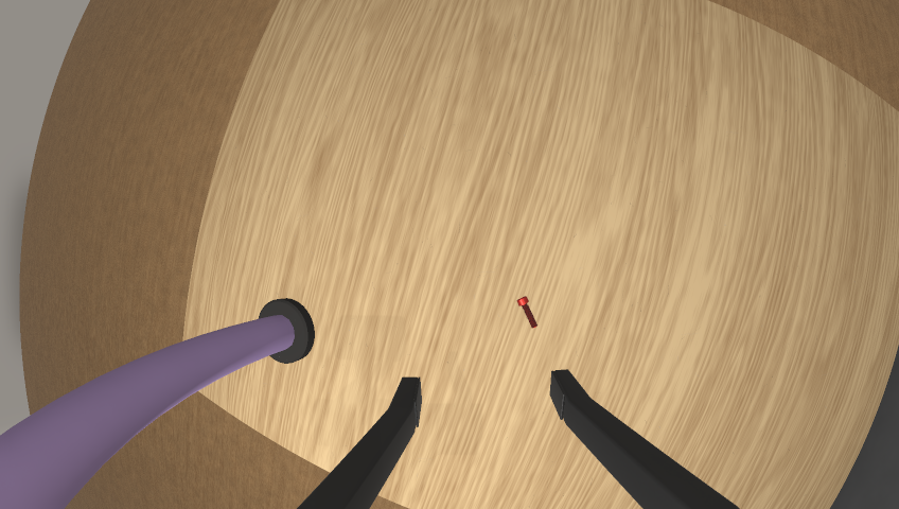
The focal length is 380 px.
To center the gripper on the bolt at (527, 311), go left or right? Right
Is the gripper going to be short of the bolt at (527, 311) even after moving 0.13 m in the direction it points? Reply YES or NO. YES
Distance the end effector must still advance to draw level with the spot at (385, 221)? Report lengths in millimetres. 341 mm
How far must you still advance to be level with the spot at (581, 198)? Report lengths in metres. 0.297 m
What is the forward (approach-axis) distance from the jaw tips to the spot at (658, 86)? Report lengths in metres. 0.302 m
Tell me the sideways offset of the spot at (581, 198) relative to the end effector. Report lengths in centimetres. 13.4 cm to the right
